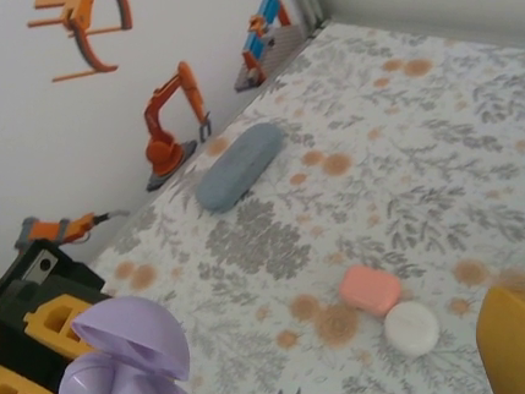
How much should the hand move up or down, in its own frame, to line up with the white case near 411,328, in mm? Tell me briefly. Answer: You'd move 286 millimetres down.
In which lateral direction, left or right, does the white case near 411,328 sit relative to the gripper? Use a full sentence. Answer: The lateral correction needed for the white case near 411,328 is to the right.
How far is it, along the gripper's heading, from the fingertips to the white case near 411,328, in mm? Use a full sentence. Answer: Moving straight along its axis, the tool tip reaches the level of the white case near 411,328 after 252 millimetres.
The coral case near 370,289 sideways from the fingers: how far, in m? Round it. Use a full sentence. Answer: Centering the tool tip on the coral case near 370,289 calls for a sideways translation of 0.14 metres right.
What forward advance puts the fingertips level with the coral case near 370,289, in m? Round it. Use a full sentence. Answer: Looking down the gripper's axis, the fingertips are behind the coral case near 370,289 by 0.30 metres.
